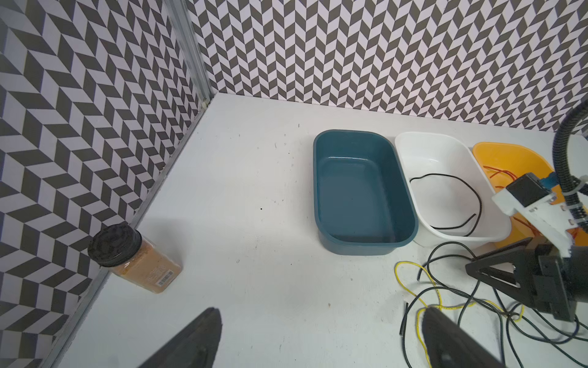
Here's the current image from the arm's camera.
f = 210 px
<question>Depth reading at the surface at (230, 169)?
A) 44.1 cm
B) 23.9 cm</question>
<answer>A</answer>
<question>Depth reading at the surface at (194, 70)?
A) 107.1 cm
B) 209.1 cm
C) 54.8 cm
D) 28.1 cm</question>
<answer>C</answer>
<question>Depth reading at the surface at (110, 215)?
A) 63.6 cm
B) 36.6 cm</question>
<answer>B</answer>
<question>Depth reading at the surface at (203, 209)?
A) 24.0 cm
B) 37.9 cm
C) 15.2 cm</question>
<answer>B</answer>
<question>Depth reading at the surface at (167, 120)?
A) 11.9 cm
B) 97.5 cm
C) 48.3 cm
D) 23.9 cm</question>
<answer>C</answer>
